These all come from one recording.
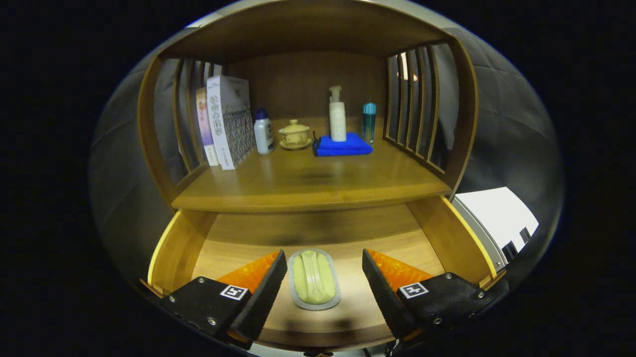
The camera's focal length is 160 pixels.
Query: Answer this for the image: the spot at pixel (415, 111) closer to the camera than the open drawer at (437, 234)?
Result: No
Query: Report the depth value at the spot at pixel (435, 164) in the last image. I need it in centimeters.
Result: 28.5
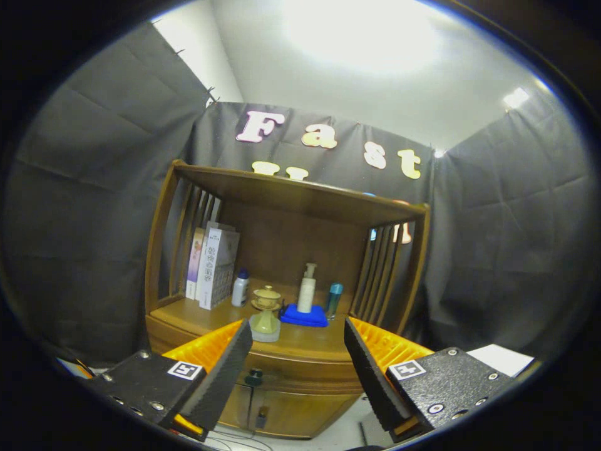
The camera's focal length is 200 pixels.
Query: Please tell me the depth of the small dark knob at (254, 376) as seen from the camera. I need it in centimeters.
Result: 29.3
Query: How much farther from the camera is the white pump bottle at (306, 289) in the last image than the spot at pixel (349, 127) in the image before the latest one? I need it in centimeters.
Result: 10.1
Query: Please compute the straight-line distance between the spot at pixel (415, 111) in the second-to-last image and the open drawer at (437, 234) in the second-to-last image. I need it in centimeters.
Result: 32.2
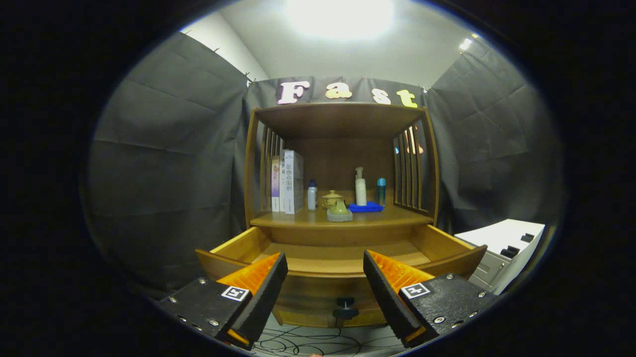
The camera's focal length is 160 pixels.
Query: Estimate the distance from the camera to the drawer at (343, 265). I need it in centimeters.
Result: 37.5
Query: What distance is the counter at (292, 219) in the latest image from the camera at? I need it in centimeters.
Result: 47.8
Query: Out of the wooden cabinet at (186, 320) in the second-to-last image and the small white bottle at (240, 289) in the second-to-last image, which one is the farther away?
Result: small white bottle
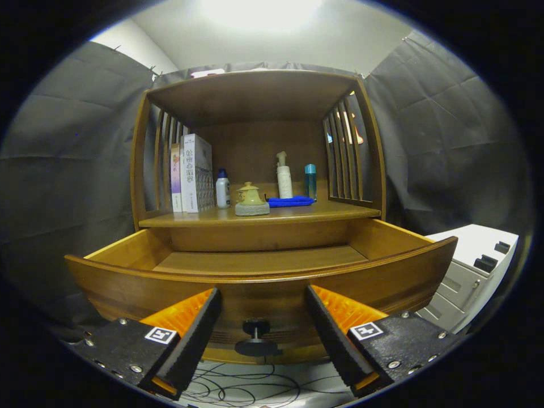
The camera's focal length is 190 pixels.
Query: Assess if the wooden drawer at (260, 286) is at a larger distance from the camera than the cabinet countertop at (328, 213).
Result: No
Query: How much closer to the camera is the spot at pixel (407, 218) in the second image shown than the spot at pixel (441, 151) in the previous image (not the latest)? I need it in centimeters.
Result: 56.6
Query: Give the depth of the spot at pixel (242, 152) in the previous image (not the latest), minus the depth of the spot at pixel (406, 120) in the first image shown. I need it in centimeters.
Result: 66.5
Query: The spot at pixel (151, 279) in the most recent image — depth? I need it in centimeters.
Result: 13.1
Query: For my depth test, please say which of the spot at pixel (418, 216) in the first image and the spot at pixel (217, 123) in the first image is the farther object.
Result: spot at pixel (418, 216) in the first image
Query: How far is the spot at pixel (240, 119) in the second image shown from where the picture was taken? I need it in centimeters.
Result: 116.4
